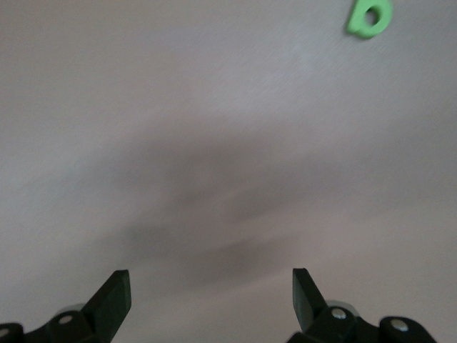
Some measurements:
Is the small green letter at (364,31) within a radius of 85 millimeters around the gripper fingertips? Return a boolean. False
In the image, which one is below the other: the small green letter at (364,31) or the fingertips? The fingertips
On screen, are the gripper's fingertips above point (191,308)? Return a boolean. True
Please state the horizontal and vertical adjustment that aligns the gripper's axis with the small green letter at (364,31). 105 millimeters right / 154 millimeters up
